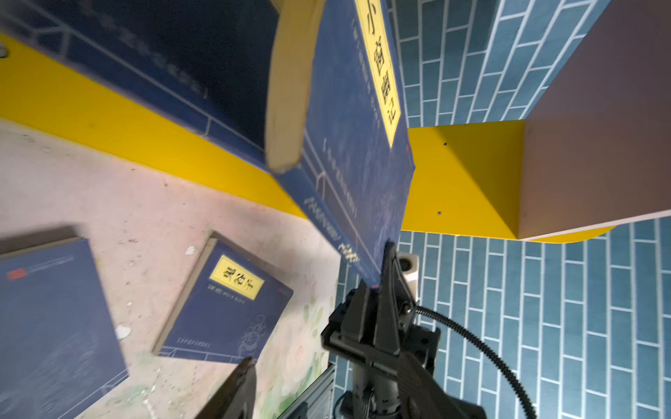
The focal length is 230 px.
Does the yellow label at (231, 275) need to move down or up in the image so that it reaches the navy book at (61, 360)?
Down.

Need to move the gripper toward the navy book — which way sideways should it go?
Left.

does moving the navy book to the yellow label mean bringing it closer to the camera or farther from the camera?
Farther.

Is rightward gripper motion going to take it toward the yellow label?
No.

